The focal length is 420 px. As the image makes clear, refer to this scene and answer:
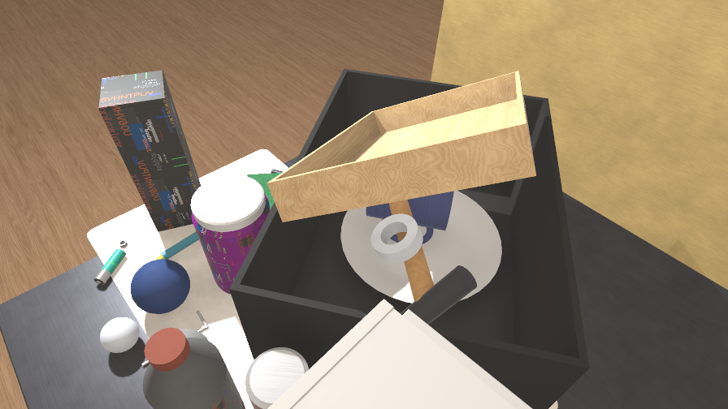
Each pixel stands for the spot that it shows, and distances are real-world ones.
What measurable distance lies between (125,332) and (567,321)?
0.463 metres

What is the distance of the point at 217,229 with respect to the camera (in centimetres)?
45.8

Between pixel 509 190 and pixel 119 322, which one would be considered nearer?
pixel 119 322

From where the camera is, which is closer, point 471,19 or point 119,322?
point 119,322

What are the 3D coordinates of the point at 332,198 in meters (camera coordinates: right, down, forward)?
(-0.026, -0.005, 0.346)

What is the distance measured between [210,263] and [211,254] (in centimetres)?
3.0

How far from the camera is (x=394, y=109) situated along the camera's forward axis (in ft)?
2.016

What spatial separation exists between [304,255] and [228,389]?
0.222 metres

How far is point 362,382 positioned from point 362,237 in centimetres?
39.2

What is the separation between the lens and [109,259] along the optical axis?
0.572 m

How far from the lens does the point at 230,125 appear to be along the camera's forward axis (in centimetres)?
227.3

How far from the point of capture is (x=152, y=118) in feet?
1.640

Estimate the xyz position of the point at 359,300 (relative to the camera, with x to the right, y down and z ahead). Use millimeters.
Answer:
(-6, 126, 554)

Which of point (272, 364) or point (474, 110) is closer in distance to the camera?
point (272, 364)

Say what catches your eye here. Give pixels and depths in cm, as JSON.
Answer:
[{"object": "box", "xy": [151, 144], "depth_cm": 52.3}, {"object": "battery", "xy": [110, 266], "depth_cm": 56.4}, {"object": "ball", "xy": [160, 286], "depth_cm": 49.3}, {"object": "tray", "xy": [418, 163], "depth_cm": 31.2}]

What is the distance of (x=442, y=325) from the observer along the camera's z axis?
0.534 meters

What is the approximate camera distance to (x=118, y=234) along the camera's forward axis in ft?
2.031

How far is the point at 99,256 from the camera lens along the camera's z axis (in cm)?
59.0
